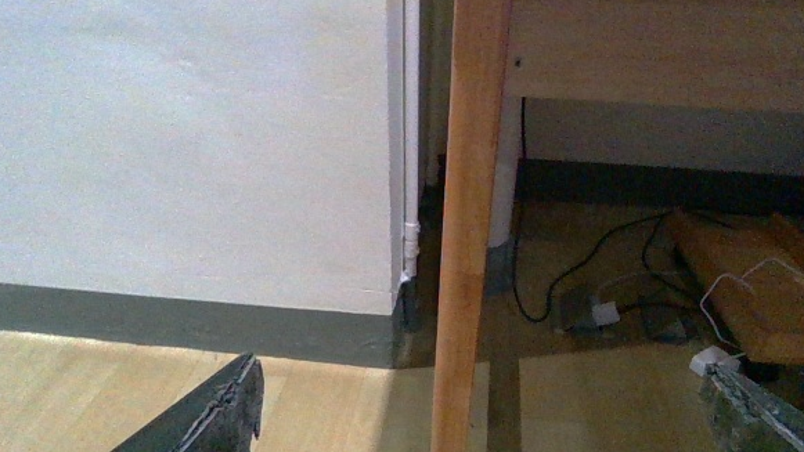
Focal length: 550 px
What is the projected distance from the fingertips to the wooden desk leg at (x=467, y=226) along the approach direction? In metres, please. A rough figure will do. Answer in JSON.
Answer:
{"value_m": 0.33}
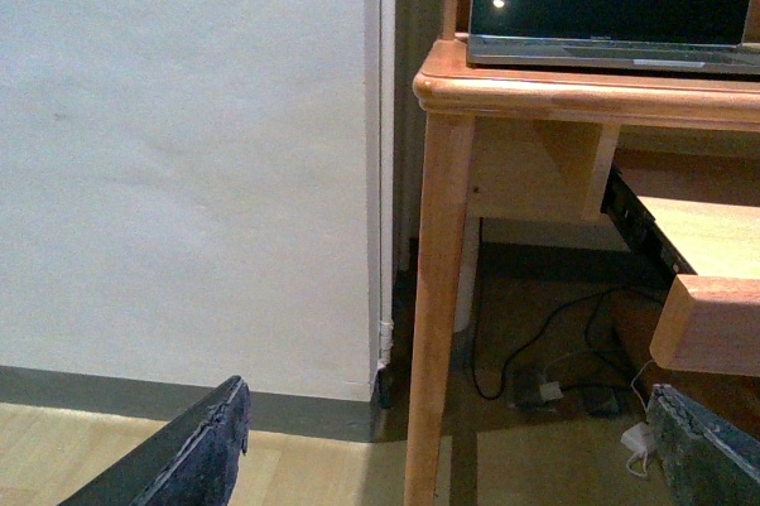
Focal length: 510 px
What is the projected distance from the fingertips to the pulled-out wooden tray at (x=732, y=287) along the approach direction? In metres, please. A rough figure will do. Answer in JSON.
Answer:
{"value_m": 0.13}
